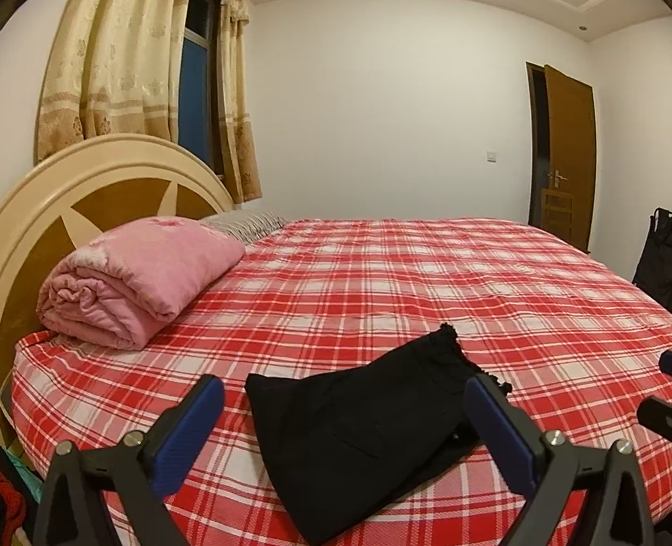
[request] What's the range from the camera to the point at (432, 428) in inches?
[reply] 10.2 in
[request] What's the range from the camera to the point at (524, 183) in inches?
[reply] 85.1 in
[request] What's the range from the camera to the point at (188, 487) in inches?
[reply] 9.1 in
